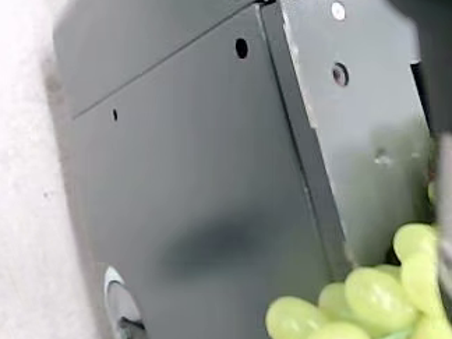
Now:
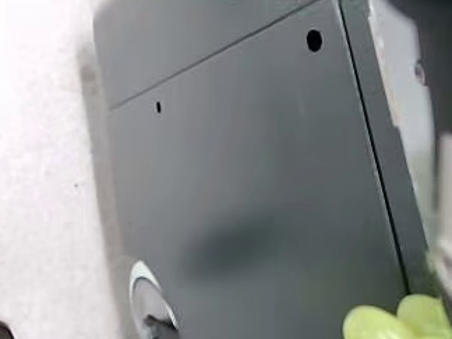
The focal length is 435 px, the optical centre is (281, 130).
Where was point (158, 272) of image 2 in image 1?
[126, 276]
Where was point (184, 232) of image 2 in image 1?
[145, 235]
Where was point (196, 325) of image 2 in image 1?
[161, 326]
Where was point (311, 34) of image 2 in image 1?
[239, 41]
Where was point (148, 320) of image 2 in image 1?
[122, 322]
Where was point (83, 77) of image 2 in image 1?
[47, 87]
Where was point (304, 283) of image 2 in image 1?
[249, 279]
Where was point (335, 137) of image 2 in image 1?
[264, 139]
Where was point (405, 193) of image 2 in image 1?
[324, 189]
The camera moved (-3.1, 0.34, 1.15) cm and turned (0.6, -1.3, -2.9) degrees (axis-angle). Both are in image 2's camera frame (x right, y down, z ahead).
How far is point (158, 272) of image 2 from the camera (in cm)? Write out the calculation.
Same point in image 1: (126, 276)
Lens distortion: small
With the camera's turn undone = (126, 276) rotated by (-0.6, 1.3, 2.9) degrees = (129, 272)
Disparity in x = 129 - 158 = -29 px
Pixels from centre = 129 - 281 = -152 px
Depth = (focal length * move right - pixels from centre * move ahead) / disparity = (435 * (-3.1) - (-152) * 1.15) / (-29) = (-1348.5 - (-174.8)) / (-29) = -1173.7 / (-29) = 40.5 cm
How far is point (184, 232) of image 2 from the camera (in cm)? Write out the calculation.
Same point in image 1: (145, 235)
Lens distortion: small
With the camera's turn undone = (145, 235) rotated by (-0.6, 1.3, 2.9) degrees = (150, 232)
Disparity in x = 150 - 184 = -34 px
Pixels from centre = 150 - 281 = -131 px
Depth = (focal length * move right - pixels from centre * move ahead) / disparity = (435 * (-3.1) - (-131) * 1.15) / (-34) = (-1348.5 - (-150.65)) / (-34) = -1197.85 / (-34) = 35.2 cm
